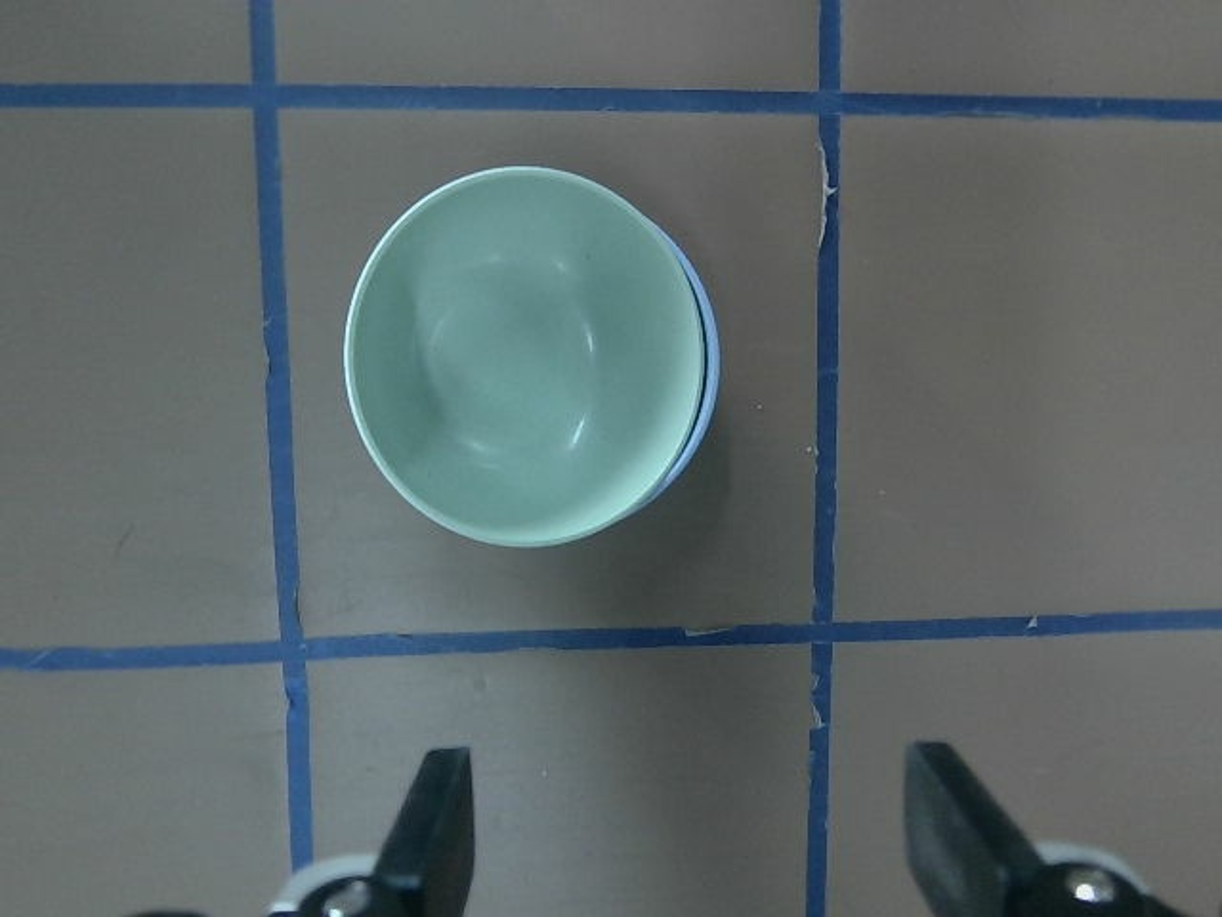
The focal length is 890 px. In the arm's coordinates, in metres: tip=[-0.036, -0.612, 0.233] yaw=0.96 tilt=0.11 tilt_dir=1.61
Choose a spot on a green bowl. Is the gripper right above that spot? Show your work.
Green bowl: at (524, 344)
Where the gripper would land: (601, 564)
Offset right in the picture ≈ -0.032 m
Offset up in the picture ≈ 0.098 m
Picture right, in the arm's axes = (cos(yaw), sin(yaw)) = (cos(0.96), sin(0.96)) = (0.574, 0.819)
Picture up, in the arm's axes = (-sin(yaw), cos(yaw)) = (-0.819, 0.574)
Move = offset right × picture right + offset up × picture up = -0.032 × (0.574, 0.819) + 0.098 × (-0.819, 0.574) = (-0.099, 0.030) m
New position = tip + move = (-0.036, -0.612) + (-0.099, 0.030) = (-0.135, -0.582) m
Distance to move = √((-0.099)² + 0.030²) = 0.103 m
Lined up (within 0.02 m)? 0.103 ≥ 0.02, so no
